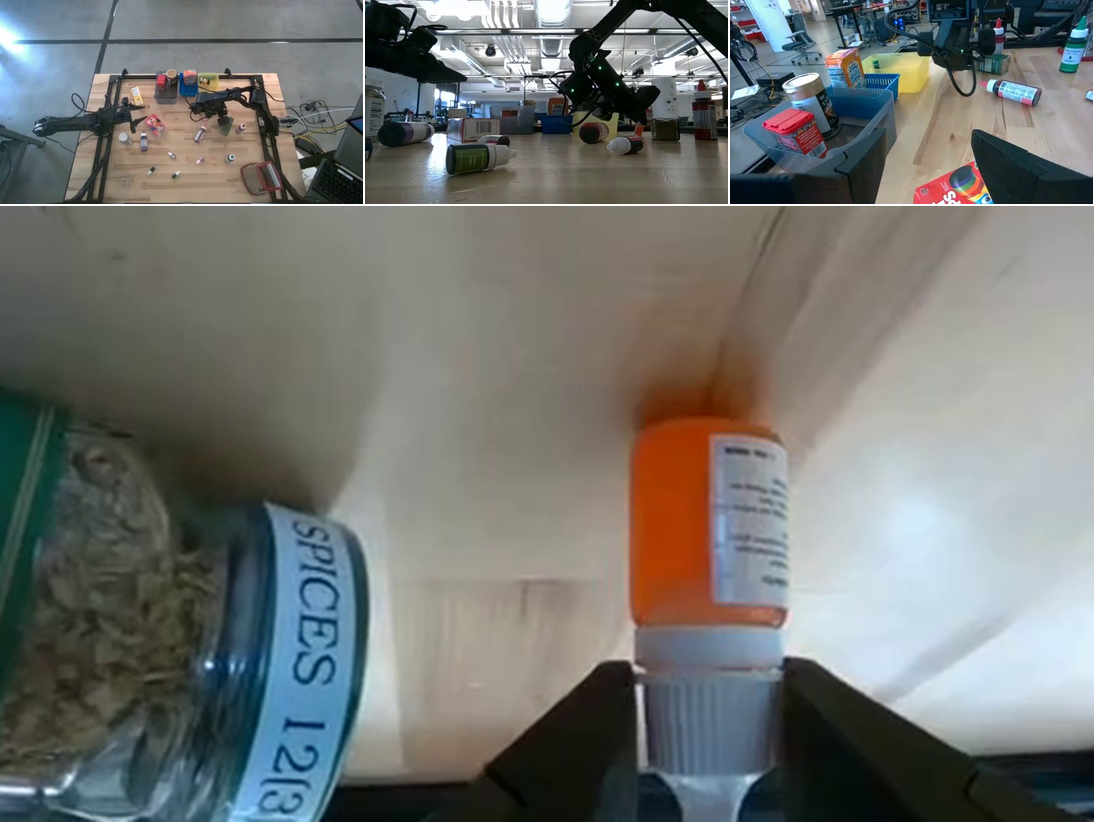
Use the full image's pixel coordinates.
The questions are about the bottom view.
Find the distance between the spice jar seen at x=62, y=619 and the camera.
1: 3 centimeters
2: 9 centimeters
3: 5 centimeters
4: 2 centimeters
Answer: 2: 9 centimeters
How far away from the viewer does the point at x=102, y=214 sit?
1: 16 centimeters
2: 8 centimeters
Answer: 2: 8 centimeters
Which object has the greater depth, the point at x=789, y=210 or the point at x=642, y=517?
1: the point at x=642, y=517
2: the point at x=789, y=210
Answer: 1: the point at x=642, y=517
How far away from the viewer does the orange bottle seen at x=711, y=523 sit?
1: 19 centimeters
2: 5 centimeters
3: 10 centimeters
Answer: 3: 10 centimeters
what depth is the point at x=645, y=279 at
1: 19 centimeters
2: 90 centimeters
3: 41 centimeters
4: 9 centimeters
Answer: 4: 9 centimeters
